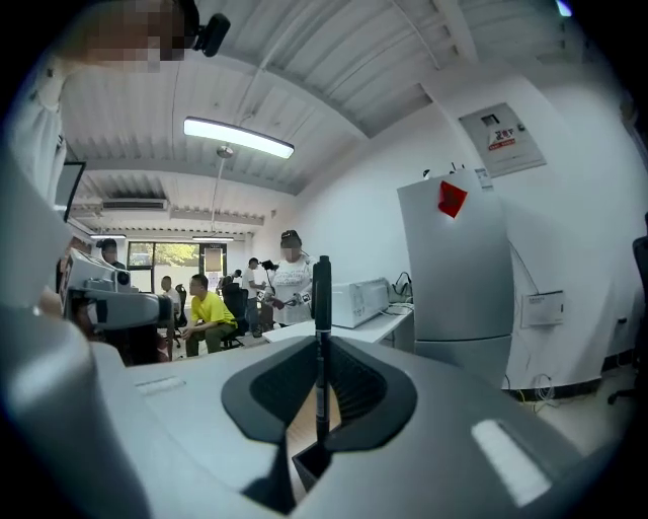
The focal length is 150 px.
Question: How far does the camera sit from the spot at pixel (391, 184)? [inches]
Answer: 57.5

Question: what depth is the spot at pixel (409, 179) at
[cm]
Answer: 130.7

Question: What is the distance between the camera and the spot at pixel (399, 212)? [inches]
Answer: 55.8

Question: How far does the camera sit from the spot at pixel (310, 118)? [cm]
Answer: 143.9

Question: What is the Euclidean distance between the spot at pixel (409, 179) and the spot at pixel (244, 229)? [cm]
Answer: 480.6

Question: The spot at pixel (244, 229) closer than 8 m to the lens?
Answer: Yes.

